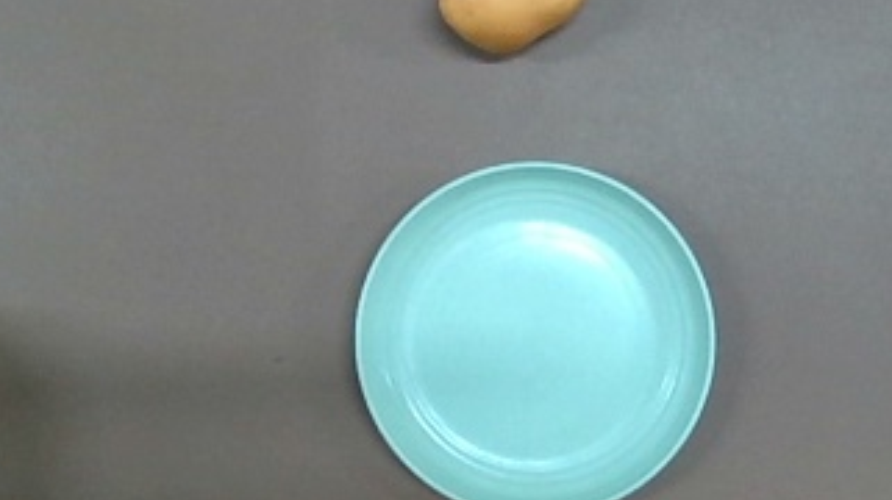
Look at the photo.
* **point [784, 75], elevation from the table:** 0 millimetres
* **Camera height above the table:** 607 millimetres
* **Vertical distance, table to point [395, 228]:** 24 millimetres
